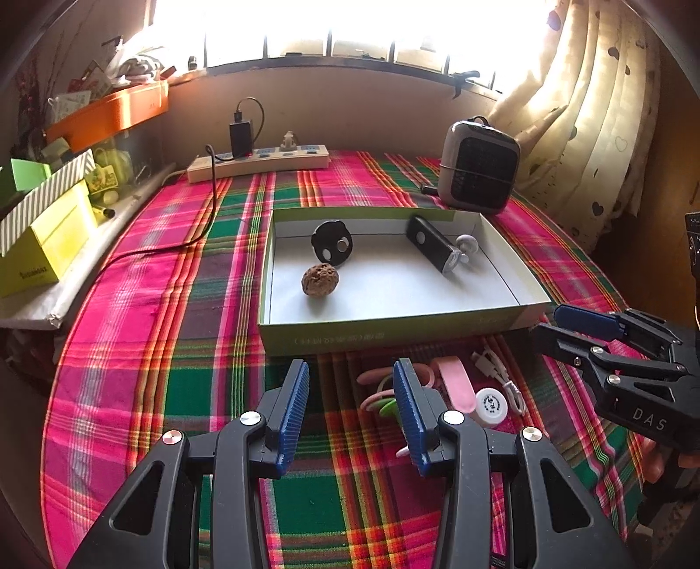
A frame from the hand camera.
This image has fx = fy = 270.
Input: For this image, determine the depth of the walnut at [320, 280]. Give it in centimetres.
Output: Approximately 20.5 centimetres
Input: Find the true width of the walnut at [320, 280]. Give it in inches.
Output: Approximately 1.2 inches
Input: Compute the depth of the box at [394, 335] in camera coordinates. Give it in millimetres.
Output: Approximately 182 millimetres
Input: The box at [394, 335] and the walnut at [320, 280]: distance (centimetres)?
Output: Approximately 6.9 centimetres
